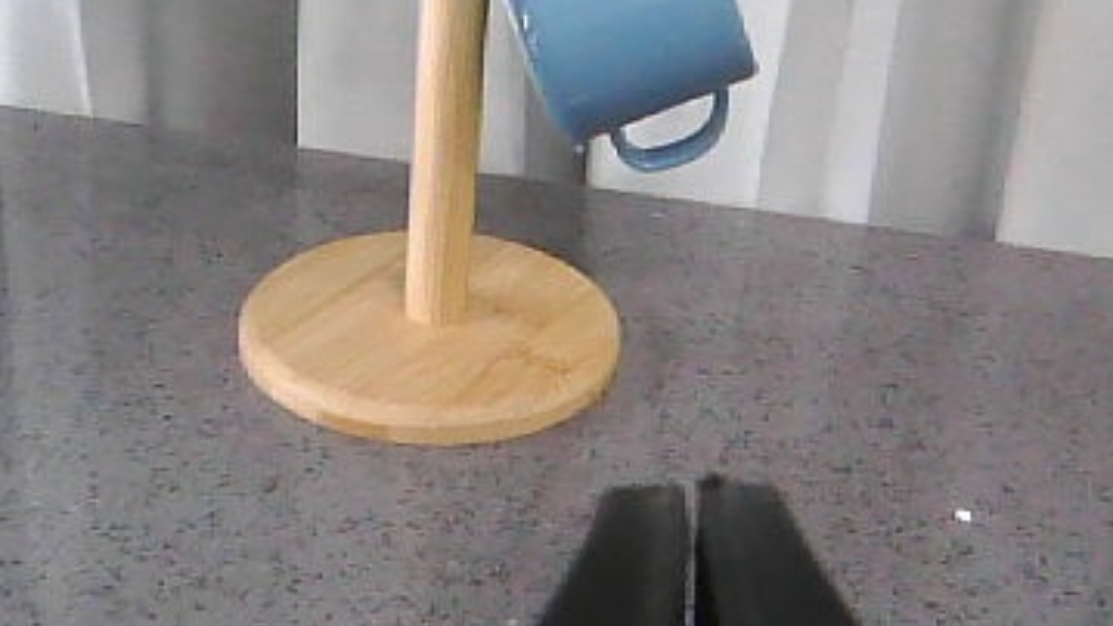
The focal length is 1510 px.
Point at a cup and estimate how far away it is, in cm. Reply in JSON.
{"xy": [621, 1], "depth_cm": 46.5}
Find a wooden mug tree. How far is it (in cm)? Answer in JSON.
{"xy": [435, 333], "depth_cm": 52.5}
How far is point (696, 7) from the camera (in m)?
0.468
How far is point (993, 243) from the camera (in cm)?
67.5
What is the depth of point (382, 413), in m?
0.483
